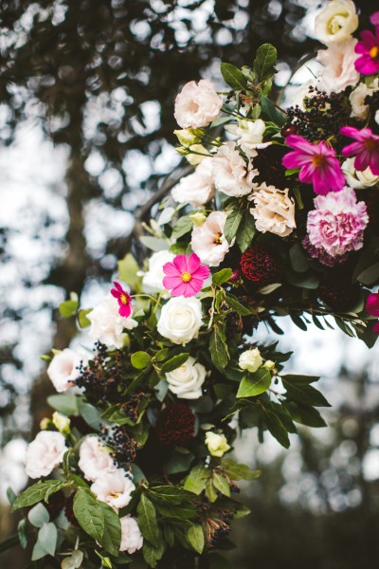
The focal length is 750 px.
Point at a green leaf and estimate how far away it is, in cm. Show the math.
Pixel: (89, 513)
Edges: (80, 487), (100, 542)
Size in pixels = √((100 - 80)² + (542 - 487)²) = 59 px
Real size ≈ 6.5 cm
Depth = focal length × real size / size in pixels = 750 × 6.5 / 59 = 82.6 cm
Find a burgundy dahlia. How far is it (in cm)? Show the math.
Pixel: (175, 425)
Edges: (162, 444), (188, 407)
Size in pixels = √((188 - 162)² + (444 - 407)²) = 45 px
Real size ≈ 5.4 cm
Depth = focal length × real size / size in pixels = 750 × 5.4 / 45 = 90.0 cm
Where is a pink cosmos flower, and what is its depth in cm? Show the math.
Pixel: (315, 164)
Edges: (286, 138), (341, 188)
Size in pixels = √((341 - 286)² + (188 - 138)²) = 74 px
Real size ≈ 7.4 cm
Depth = focal length × real size / size in pixels = 750 × 7.4 / 74 = 75.0 cm
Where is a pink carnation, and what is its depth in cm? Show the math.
Pixel: (337, 222)
Edges: (328, 253), (349, 188)
Size in pixels = √((349 - 328)² + (253 - 188)²) = 68 px
Real size ≈ 7.2 cm
Depth = focal length × real size / size in pixels = 750 × 7.2 / 68 = 79.4 cm
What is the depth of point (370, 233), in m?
0.817
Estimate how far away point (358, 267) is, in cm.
82.8
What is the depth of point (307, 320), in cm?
88.7
